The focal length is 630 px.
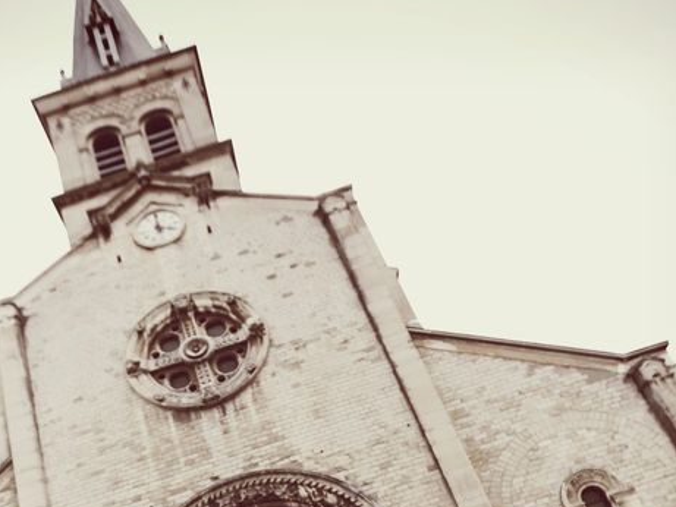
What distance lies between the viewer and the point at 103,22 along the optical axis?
21176mm

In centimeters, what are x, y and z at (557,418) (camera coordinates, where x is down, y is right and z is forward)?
(257, 341, 998)

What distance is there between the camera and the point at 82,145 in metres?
17.0

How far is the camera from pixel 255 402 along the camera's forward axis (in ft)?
35.0

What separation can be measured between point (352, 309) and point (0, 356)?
6.71m

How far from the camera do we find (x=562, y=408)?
33.0ft

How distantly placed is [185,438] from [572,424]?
621 centimetres

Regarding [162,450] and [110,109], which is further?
[110,109]

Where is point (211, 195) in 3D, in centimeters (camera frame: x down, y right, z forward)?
(-125, -275, 1362)

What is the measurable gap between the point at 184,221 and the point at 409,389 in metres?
6.07

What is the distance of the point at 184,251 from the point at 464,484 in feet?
23.0

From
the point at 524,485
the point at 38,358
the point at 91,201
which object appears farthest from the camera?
the point at 91,201

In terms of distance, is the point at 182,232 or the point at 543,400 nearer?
the point at 543,400

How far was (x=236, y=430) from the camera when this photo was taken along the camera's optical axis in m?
10.4

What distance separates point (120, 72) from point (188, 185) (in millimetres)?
6428

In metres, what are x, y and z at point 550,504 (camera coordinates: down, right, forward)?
(3.69, 3.11, 9.37)

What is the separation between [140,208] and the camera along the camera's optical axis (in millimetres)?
13715

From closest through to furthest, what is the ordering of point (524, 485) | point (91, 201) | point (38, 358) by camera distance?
1. point (524, 485)
2. point (38, 358)
3. point (91, 201)

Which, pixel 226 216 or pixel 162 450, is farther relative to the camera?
pixel 226 216

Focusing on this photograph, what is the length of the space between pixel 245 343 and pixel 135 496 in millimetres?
3156

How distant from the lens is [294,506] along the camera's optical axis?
9.55 meters

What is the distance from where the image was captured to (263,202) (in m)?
13.3

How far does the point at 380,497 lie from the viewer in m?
9.54
